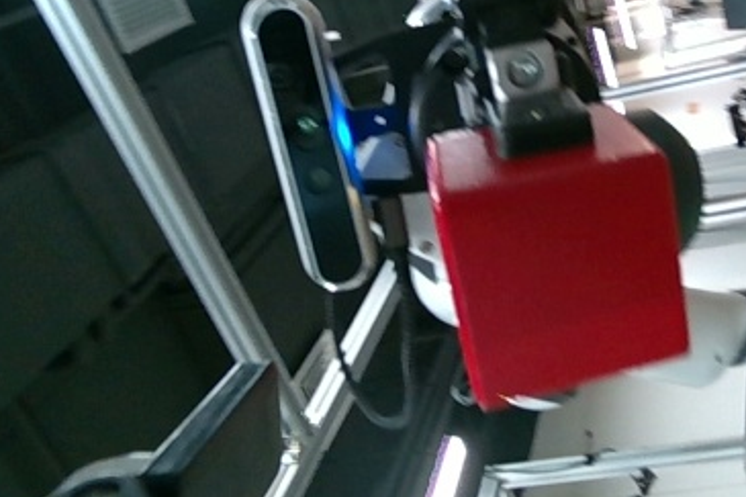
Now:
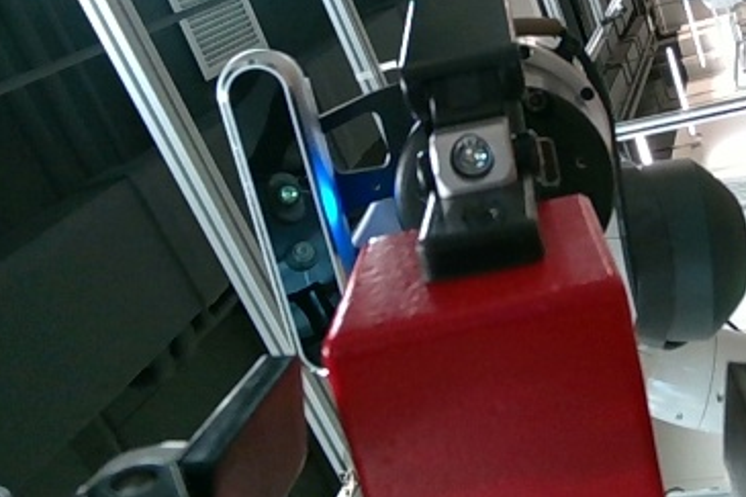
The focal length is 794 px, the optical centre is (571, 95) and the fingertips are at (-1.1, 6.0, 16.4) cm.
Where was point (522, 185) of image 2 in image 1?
[564, 93]
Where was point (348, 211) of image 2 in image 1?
[356, 144]
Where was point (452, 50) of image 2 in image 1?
out of view
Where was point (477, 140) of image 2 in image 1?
[528, 55]
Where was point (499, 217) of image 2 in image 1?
[552, 114]
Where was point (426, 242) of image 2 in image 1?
[504, 128]
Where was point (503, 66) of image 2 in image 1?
out of view
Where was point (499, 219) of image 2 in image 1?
[555, 114]
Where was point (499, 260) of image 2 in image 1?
[560, 143]
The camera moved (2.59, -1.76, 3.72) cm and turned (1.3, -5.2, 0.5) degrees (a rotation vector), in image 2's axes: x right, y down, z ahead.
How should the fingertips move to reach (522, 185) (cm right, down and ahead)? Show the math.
In image 1: (564, 93)
Lens distortion: small
Corrected for the turn = (564, 93) rotated by (-1.3, 5.2, -0.5) degrees = (636, 111)
Shift in x = 636 − 522 = 114 px
Pixels from centre = 636 − 571 = 65 px
Depth = (focal length × move right − pixels from centre × move ahead) / shift = (794 × 2.59 − 65 × 3.72) / 114 = (2056.46 − 241.8) / 114 = 1814.66 / 114 = 15.9 cm
Right of the camera = (x − centre x) × depth / focal length = (522 − 571) × 15.9 / 794 = -1.0 cm
Down from the camera = (y − centre y) × depth / focal length = (185 − 95) × 15.9 / 794 = 1.8 cm
Offset = (right, down, depth) − fingertips = (-1.0, 1.8, 15.9) − (-1.1, 6.0, 16.4) = (0.1, -4.2, -0.5) cm
If I closed now, would that point be between the fingertips? no
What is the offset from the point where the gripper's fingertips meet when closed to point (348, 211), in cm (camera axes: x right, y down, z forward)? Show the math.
In image 1: (356, 144)
Lens distortion: small
Corrected for the turn = (356, 144) rotated by (-1.3, 5.2, -0.5) degrees = (432, 162)
Shift in x = 432 − 348 = 84 px
Pixels from centre = 432 − 571 = -139 px
Depth = (focal length × move right − pixels from centre × move ahead) / shift = (794 × 2.59 − (-139) × 3.72) / 84 = (2056.46 − (-517.08)) / 84 = 2573.54 / 84 = 30.6 cm
Right of the camera = (x − centre x) × depth / focal length = (348 − 571) × 30.6 / 794 = -8.6 cm
Down from the camera = (y − centre y) × depth / focal length = (211 − 95) × 30.6 / 794 = 4.5 cm
Offset = (right, down, depth) − fingertips = (-8.6, 4.5, 30.6) − (-1.1, 6.0, 16.4) = (-7.5, -1.5, 14.2) cm
If I closed now, would that point be between the fingertips? no
